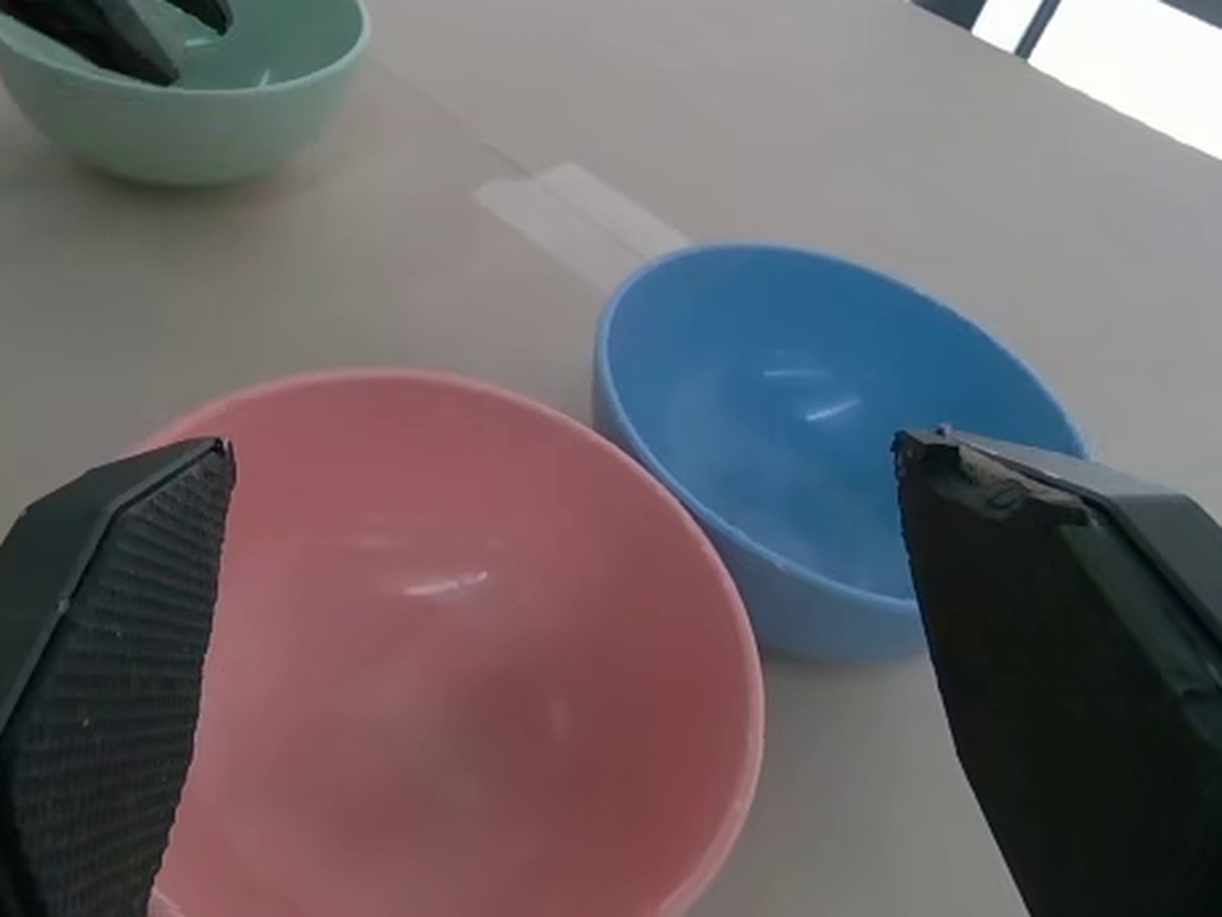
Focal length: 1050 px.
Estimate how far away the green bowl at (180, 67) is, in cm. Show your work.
True span ~ 12.4 cm
Edge pixels: (24, 111), (367, 15)
Apparent span = sqrt((367 - 24)**2 + (111 - 15)**2) = 356 px
Distance = focal length * true span / apparent span = 1050 * 12.4 / 356 = 36.6 cm
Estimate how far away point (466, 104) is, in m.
0.465
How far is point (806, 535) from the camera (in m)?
0.304
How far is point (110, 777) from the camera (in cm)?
7.1
